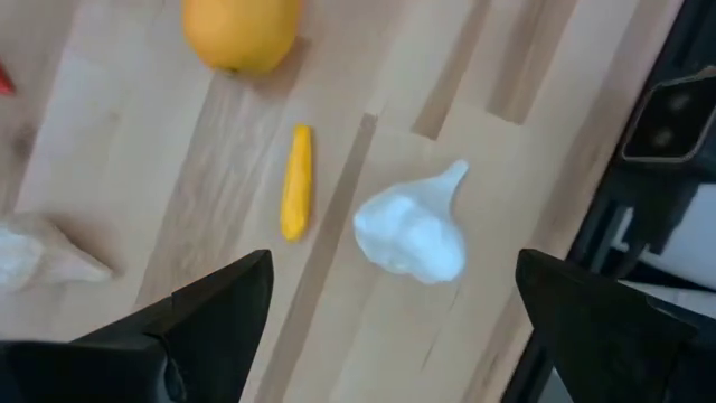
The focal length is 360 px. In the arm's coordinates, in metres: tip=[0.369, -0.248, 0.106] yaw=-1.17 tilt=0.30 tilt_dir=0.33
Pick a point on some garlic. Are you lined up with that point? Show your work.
Garlic: pixel (413, 231)
Where the gripper would land: (380, 239)
Error right in the picture ~ 0.013 m
Error up in the picture ~ 0.005 m
Picture right, in the arm's axes = (cos(yaw), sin(yaw)) = (cos(-1.17), sin(-1.17)) = (0.390, -0.921)
Picture up, in the arm's axes = (-sin(yaw), cos(yaw)) = (0.921, 0.390)
Move = error right * picture right + error up * picture up = 0.013 * (0.390, -0.921) + 0.005 * (0.921, 0.390) = (0.010, -0.010) m
Goal = tip + move = (0.369, -0.248) + (0.010, -0.010) = (0.379, -0.258) m
Length of the move = sqrt(0.010**2 + (-0.010)**2) = 0.014 m
Lined up (within 0.02 m)? 0.014 < 0.02, so yes
